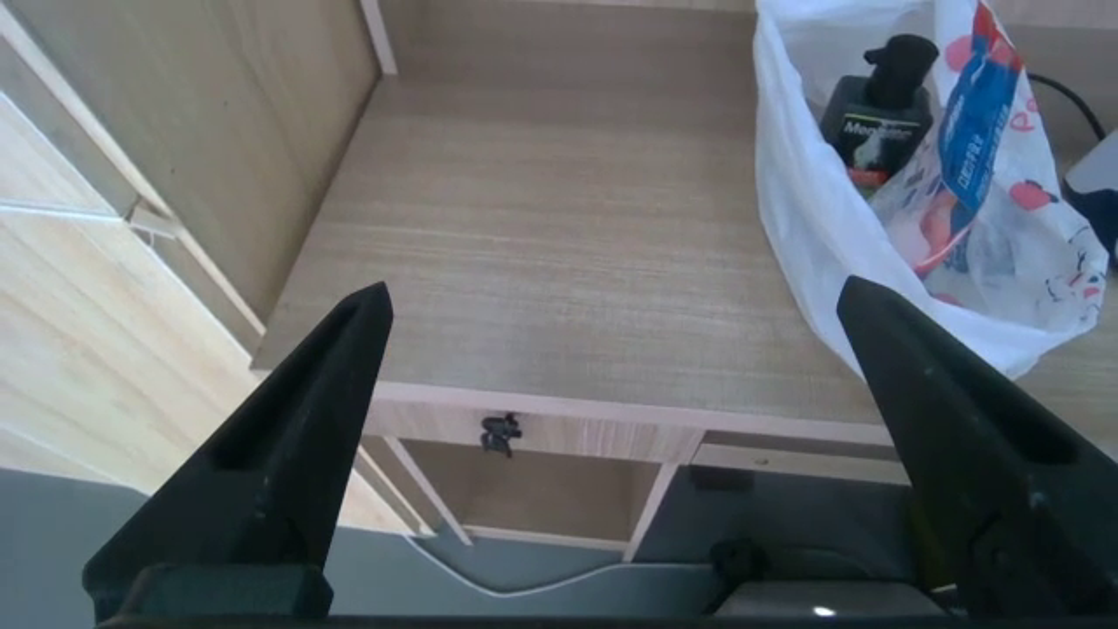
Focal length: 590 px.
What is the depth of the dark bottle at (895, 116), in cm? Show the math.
Actual size ~ 6.0 cm
Opposite edges: (855, 76), (919, 140)
Size in the image = sqrt((919 - 855)**2 + (140 - 76)**2) = 91 px
Distance from the camera = focal length * actual size / size in the image = 590 * 6.0 / 91 = 38.9 cm
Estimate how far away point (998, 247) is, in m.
0.41
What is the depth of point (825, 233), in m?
0.34
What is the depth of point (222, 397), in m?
0.51
